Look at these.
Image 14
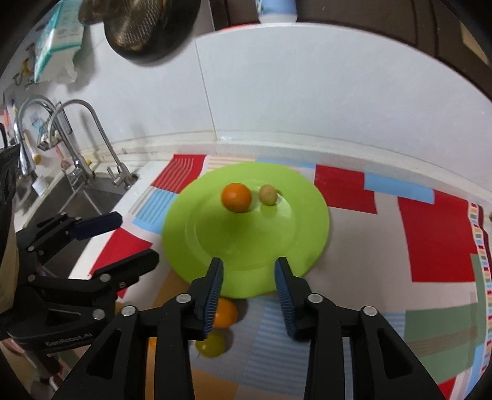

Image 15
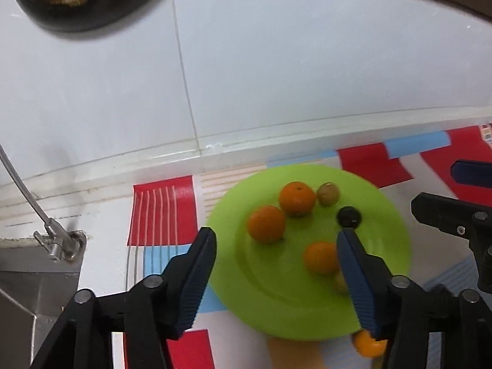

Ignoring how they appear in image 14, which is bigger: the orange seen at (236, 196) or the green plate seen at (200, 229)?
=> the green plate
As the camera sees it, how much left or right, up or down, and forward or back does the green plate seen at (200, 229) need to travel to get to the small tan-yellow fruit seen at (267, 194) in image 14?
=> right 88mm, then up 46mm, then forward 2mm
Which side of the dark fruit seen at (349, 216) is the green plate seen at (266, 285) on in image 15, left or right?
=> left
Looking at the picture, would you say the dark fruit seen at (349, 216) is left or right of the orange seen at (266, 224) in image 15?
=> right
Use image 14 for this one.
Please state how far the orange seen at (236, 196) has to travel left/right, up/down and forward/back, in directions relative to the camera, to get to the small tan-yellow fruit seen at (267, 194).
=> right 39mm, then up 3mm, then forward 16mm
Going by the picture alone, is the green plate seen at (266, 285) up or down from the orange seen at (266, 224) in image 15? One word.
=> down
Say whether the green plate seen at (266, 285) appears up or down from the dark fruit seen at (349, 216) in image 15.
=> down
